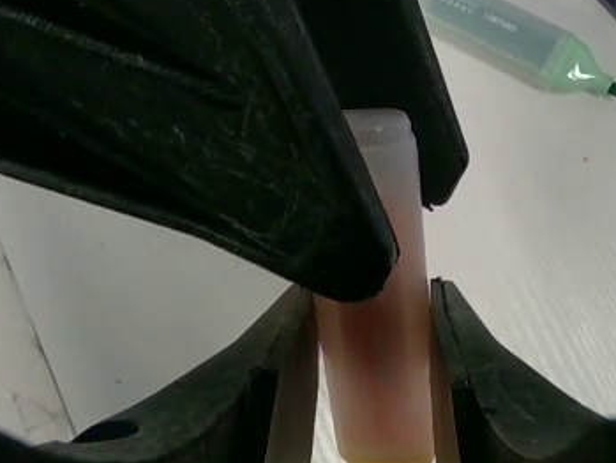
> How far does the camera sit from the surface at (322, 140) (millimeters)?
98
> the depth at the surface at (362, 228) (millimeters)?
102
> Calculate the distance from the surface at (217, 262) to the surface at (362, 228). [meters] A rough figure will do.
0.22
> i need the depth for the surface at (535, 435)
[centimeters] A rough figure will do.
7
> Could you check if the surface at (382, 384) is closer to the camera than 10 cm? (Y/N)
N
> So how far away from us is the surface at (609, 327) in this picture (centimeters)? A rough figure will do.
26
